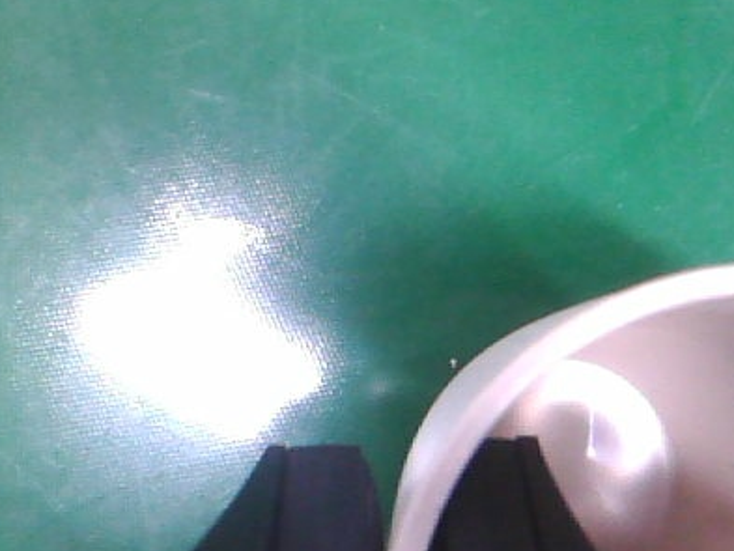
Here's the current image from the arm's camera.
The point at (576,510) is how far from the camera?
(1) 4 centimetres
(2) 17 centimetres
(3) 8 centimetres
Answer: 2
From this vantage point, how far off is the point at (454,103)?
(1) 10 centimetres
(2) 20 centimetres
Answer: 2
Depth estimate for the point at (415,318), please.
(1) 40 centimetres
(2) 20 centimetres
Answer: 2
